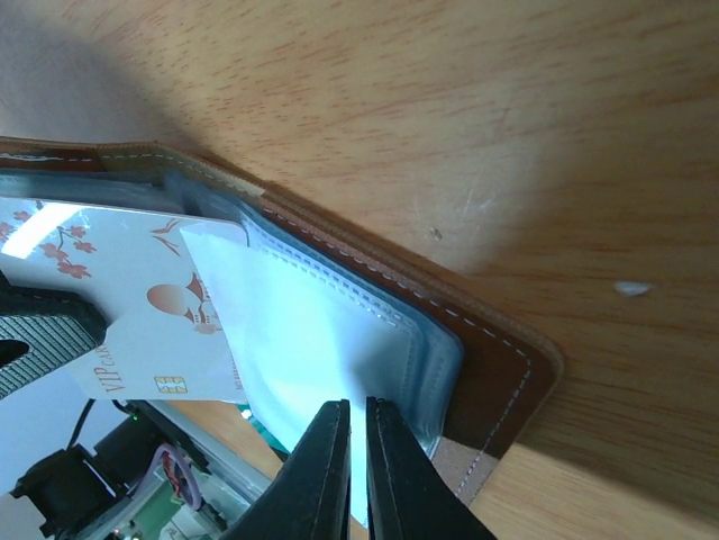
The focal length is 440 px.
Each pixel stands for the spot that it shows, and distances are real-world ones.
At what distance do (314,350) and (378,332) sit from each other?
2.4cm

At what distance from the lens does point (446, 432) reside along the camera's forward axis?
89 millimetres

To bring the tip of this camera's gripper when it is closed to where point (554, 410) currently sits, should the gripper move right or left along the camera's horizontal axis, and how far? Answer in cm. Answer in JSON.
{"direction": "right", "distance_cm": 3.1}

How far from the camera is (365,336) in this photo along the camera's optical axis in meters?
0.082

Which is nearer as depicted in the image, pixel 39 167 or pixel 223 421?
pixel 39 167

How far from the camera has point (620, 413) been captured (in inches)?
2.41

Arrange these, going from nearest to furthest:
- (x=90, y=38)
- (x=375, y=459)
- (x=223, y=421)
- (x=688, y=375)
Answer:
(x=688, y=375) → (x=375, y=459) → (x=90, y=38) → (x=223, y=421)

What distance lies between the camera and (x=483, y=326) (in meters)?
0.066

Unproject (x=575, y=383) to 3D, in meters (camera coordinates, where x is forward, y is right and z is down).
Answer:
(0.063, 0.032, 0.017)

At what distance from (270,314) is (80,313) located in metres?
0.046

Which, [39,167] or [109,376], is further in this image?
[109,376]

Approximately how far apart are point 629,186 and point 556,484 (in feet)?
0.207

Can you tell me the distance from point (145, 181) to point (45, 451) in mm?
828

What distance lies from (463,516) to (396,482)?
0.036ft

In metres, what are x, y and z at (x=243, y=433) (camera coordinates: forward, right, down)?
(0.253, -0.065, 0.096)

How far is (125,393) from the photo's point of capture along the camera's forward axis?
0.457 feet

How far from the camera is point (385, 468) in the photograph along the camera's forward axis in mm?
67

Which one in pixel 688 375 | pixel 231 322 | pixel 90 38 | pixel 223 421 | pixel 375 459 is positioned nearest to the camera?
pixel 688 375

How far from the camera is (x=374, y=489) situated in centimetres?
6.7

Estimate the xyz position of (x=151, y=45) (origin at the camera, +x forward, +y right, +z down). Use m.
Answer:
(0.080, -0.038, -0.040)

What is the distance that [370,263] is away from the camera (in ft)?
0.240

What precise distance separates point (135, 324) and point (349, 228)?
7.3 cm

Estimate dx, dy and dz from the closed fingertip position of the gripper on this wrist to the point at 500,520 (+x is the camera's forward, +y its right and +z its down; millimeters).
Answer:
(11, 34, 28)

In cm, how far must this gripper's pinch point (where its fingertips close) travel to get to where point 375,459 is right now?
2.3

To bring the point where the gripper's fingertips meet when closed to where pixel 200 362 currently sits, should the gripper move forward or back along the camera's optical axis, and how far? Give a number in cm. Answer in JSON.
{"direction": "forward", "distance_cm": 3.5}

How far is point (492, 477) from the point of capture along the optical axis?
96 mm

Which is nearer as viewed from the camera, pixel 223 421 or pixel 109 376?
pixel 109 376
